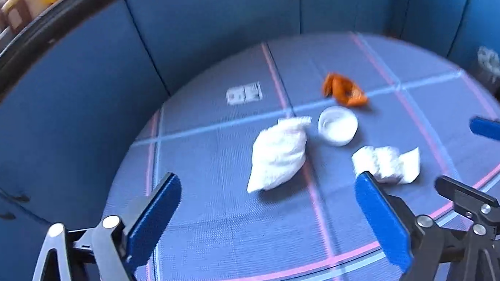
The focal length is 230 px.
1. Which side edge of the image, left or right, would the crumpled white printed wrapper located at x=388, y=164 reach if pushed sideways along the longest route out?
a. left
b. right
a
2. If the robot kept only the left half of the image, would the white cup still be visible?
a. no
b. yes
a
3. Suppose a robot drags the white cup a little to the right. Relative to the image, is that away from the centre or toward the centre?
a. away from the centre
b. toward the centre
a
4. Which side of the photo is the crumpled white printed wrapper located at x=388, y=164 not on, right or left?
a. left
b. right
a
